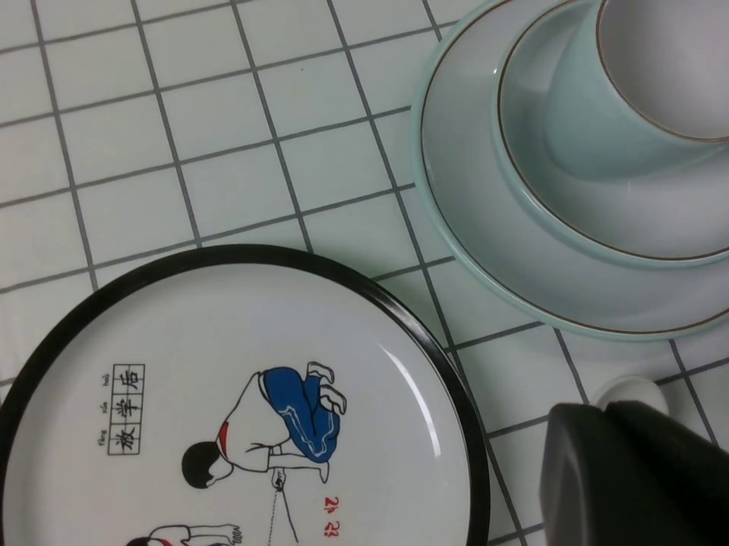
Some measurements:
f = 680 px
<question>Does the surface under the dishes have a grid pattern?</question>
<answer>Yes, dark lines on white.</answer>
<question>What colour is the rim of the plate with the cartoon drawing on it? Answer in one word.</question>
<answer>Black</answer>
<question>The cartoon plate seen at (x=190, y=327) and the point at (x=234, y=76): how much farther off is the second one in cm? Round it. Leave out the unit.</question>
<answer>5</answer>
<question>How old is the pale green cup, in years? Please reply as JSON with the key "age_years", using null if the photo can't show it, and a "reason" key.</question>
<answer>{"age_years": null, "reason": "The cup's age can't be told from a photo."}</answer>
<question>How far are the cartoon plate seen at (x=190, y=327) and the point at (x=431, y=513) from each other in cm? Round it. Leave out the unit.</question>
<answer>12</answer>
